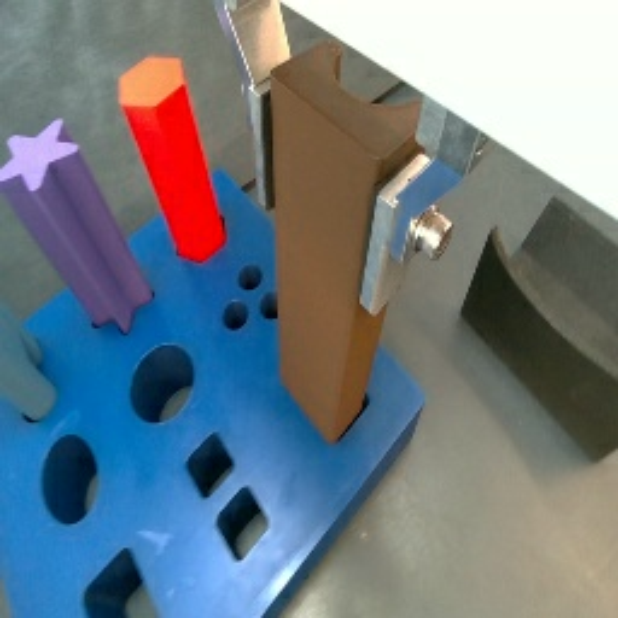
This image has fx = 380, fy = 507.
1. For the spot at pixel <141, 223> and the spot at pixel <150, 508>, whose distance to the camera is larger?
The spot at pixel <141, 223>.
2. Which one is closer up, the spot at pixel <109, 129> or the spot at pixel <428, 481>?
The spot at pixel <428, 481>.
3. From the spot at pixel <109, 129>, how far is the spot at pixel <428, 481>? Measure in cm. Roughly is fine.
34 cm.
4. Which has the lower depth value, the spot at pixel <85, 529> or the spot at pixel <141, 254>?
The spot at pixel <85, 529>.
5. The spot at pixel <59, 570> is how far from the camera? Measure in cm. Roughly is fine.
20 cm.
6. Measure the spot at pixel <150, 508> to the spot at pixel <85, 529>, straight line. Measure in cm. Roughly is fine.
4 cm.
7. how far the spot at pixel <59, 570> from the spot at pixel <141, 254>
Measure in cm. Roughly is fine.
17 cm.
